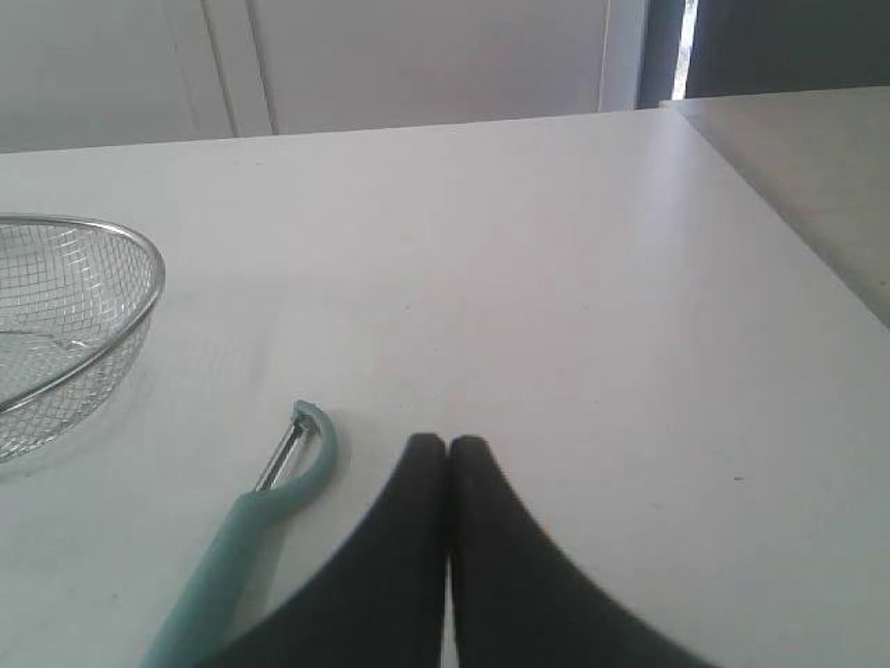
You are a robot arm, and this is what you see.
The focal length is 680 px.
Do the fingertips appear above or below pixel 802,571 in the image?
above

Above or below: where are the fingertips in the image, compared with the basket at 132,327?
below

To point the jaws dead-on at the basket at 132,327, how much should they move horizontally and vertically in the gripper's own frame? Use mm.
left by 144 millimeters, down by 52 millimeters

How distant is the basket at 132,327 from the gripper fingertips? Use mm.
around 253 millimeters

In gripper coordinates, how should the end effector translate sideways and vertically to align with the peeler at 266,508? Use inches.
left by 3.0 inches, down by 4.7 inches

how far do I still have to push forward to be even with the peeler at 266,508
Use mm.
around 153 millimeters

